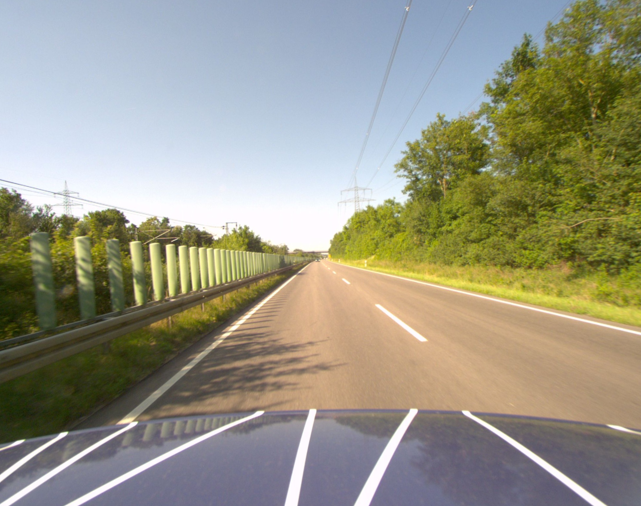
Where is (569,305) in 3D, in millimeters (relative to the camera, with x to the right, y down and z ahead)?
(7379, 1581, 9036)

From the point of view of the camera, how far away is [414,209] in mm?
33664

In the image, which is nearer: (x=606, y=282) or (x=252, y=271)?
(x=606, y=282)

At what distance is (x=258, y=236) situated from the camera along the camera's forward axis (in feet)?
96.7

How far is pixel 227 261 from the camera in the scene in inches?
448

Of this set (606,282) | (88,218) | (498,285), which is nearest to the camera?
(606,282)

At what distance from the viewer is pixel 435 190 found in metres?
27.5

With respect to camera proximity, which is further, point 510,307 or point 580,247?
point 580,247

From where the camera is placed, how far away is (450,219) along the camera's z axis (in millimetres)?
25103

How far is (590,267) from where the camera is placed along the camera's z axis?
1144 cm

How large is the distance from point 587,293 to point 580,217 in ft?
12.1

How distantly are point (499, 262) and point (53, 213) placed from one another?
179ft

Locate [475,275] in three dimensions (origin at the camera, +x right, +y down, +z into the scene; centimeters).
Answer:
(843, 127, 1646)

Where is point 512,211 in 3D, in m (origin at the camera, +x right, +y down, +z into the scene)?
(9.56, -2.03, 15.20)

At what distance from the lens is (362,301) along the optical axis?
11167 mm

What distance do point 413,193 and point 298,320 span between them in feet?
84.1

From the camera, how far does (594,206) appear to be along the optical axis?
12.0m

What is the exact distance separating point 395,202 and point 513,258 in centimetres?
3529

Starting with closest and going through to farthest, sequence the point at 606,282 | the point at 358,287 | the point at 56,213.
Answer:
the point at 606,282 → the point at 358,287 → the point at 56,213

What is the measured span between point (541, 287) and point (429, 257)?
15.4 metres

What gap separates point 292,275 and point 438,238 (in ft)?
44.6

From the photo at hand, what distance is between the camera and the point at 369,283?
17989mm

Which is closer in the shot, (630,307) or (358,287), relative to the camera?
(630,307)
